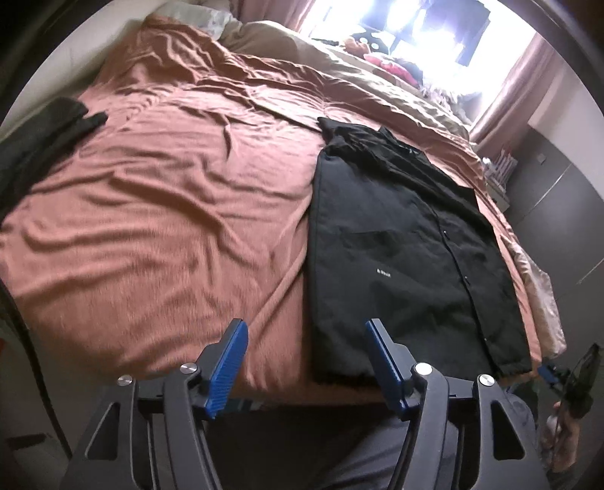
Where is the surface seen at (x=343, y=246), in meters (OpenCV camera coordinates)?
(0.041, -0.016, 0.234)

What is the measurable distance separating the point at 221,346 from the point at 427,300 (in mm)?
224

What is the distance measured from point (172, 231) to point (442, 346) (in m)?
0.287

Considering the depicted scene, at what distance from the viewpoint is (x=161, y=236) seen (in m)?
0.178

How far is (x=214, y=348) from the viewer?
86mm

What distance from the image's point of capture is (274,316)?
0.586 ft

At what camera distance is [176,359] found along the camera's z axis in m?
0.133

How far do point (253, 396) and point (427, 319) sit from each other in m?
0.183

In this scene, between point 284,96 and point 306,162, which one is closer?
point 306,162

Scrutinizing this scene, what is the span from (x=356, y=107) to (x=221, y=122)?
0.562 metres

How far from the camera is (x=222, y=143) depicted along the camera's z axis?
300 mm

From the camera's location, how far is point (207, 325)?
15.4 cm

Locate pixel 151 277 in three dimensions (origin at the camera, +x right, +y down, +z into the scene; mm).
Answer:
(-119, 12, 154)

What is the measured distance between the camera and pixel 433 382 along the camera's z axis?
6.1 cm

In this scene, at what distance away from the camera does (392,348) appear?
0.085 metres

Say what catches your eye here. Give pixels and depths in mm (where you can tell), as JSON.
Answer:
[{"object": "dark garment", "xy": [41, 140]}, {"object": "bed", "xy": [158, 211], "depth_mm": 192}]

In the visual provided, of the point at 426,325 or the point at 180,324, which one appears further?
the point at 426,325

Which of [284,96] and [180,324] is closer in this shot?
[180,324]
